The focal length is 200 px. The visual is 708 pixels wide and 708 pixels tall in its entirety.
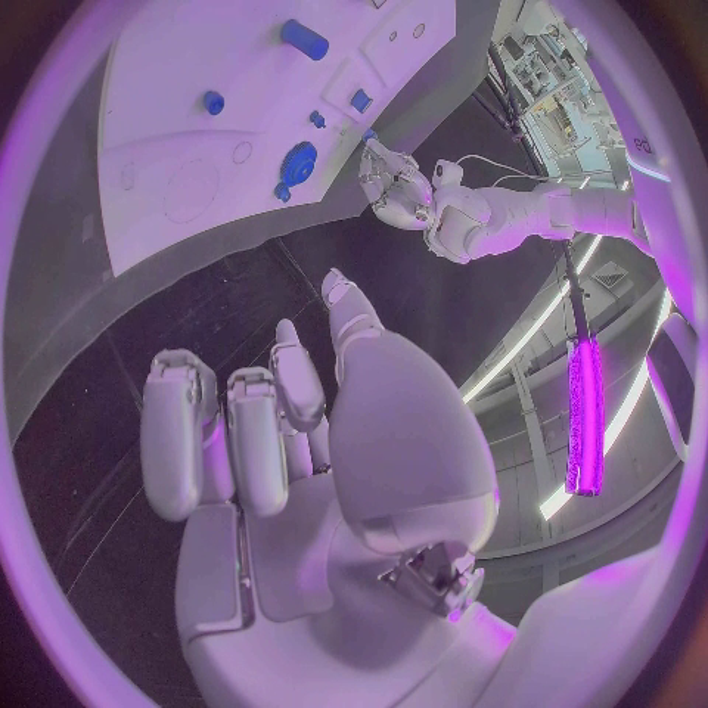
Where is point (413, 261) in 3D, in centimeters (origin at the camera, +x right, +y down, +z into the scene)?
(35.3, -38.7, 97.6)

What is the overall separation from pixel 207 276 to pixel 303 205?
54.0cm

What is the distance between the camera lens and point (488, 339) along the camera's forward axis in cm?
111.1

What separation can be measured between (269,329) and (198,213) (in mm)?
707

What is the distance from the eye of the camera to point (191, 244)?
0.632 feet

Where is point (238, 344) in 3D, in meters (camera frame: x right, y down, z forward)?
(-0.442, -0.029, 0.740)

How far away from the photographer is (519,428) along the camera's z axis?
6.421 ft

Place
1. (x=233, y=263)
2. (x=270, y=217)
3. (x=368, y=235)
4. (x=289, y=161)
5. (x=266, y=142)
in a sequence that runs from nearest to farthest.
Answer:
1. (x=266, y=142)
2. (x=289, y=161)
3. (x=270, y=217)
4. (x=233, y=263)
5. (x=368, y=235)

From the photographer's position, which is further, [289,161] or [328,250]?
[328,250]

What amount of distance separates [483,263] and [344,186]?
2.991ft

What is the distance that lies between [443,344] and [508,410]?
2.082 metres

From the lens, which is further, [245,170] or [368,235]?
[368,235]

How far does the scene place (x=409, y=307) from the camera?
1078 mm

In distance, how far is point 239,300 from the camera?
2.467ft

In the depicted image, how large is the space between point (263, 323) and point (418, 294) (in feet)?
2.652

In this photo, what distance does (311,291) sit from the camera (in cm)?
107.4

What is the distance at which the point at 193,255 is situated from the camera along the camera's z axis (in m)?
0.214

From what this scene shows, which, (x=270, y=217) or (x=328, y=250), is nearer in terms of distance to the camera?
(x=270, y=217)

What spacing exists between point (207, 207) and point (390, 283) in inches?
37.93

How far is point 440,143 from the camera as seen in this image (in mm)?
536

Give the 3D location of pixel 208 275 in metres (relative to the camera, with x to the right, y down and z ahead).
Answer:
(-0.549, -0.249, 0.656)

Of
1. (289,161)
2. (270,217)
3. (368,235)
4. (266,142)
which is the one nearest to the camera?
(266,142)

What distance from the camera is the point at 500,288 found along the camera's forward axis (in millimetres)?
976
